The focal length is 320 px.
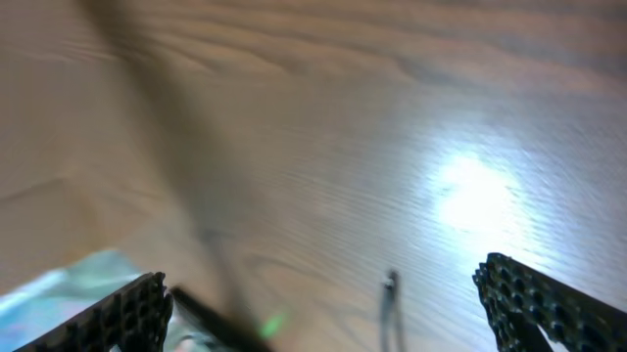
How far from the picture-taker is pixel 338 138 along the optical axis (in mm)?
209

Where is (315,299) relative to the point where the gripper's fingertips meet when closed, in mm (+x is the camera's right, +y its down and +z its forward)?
(5, 86, 212)

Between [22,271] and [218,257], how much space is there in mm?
605

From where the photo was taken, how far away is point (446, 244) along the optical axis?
0.630ft

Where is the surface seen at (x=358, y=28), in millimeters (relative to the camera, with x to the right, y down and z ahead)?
(26, -79, 171)

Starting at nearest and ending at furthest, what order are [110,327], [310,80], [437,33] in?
[110,327], [437,33], [310,80]

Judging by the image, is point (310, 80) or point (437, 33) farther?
point (310, 80)

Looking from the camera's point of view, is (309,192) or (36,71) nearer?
(309,192)

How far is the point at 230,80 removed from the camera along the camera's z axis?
251 millimetres

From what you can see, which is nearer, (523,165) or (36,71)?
(523,165)

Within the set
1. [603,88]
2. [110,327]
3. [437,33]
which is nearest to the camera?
[110,327]

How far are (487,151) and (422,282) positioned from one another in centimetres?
10.5

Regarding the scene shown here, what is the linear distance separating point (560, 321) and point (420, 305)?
0.177 m

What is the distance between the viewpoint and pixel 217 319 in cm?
50.0

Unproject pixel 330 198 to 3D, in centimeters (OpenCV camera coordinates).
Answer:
(1.5, 1.7, 23.6)

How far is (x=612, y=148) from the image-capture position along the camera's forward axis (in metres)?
0.126

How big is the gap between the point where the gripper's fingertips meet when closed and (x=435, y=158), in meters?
0.113

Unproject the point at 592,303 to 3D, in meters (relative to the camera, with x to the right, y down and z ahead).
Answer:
(0.058, 0.027, 0.065)

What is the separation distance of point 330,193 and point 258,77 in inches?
3.92

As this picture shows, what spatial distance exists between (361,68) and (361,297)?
18.2 centimetres

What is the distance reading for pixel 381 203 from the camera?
8.24 inches

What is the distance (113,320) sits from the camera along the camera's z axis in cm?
7.1

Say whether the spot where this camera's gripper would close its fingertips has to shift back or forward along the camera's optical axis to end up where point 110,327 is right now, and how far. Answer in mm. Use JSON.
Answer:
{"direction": "back", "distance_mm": 25}

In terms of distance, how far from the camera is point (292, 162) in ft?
0.806

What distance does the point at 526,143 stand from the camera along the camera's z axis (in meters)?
0.144

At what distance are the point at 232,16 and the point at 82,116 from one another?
0.425 meters

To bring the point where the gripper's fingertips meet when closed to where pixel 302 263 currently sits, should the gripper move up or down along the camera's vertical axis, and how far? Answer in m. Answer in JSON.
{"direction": "down", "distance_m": 0.048}
